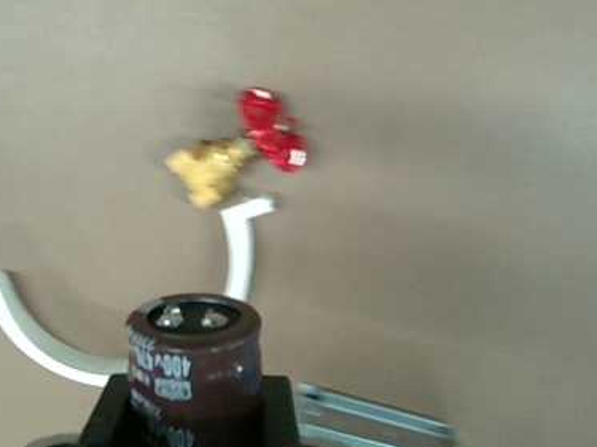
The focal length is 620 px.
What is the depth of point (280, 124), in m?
0.34
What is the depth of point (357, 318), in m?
0.39
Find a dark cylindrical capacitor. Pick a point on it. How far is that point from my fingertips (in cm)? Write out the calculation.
Where the fingertips would meet: at (197, 430), depth ≈ 16.4 cm
Dark cylindrical capacitor: at (193, 342), depth ≈ 12.6 cm
Ahead = object depth − fingertip depth = 12.6 − 16.4 = -3.8 cm
Right of the fingertips ≈ 0.2 cm
Down from the fingertips ≈ -3.3 cm
Distance = √(ahead² + right² + down²) = √((-3.8)² + 0.2² + (-3.3)²) = 5.0 cm
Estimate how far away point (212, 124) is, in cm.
36.7
